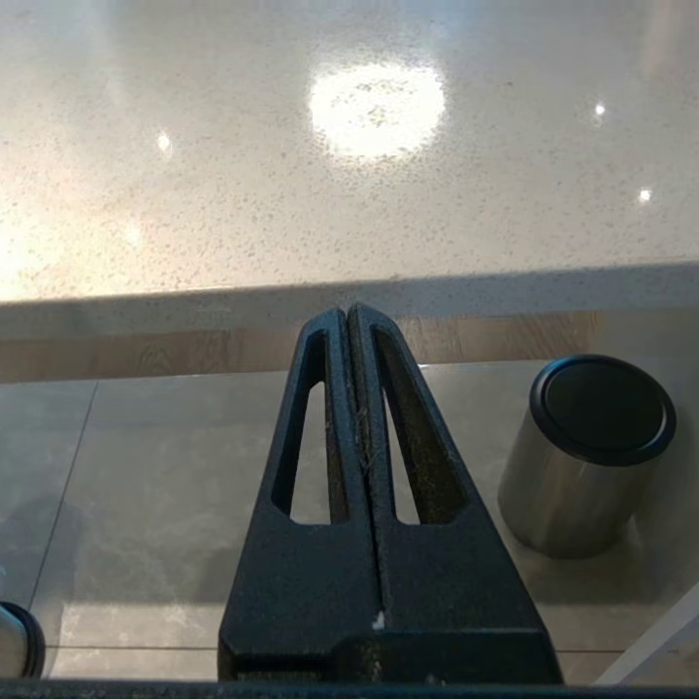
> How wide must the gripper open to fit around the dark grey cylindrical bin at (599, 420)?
~7.6 inches
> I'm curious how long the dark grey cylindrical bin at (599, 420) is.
~13.7 inches
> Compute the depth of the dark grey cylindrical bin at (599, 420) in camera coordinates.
~35.2 inches
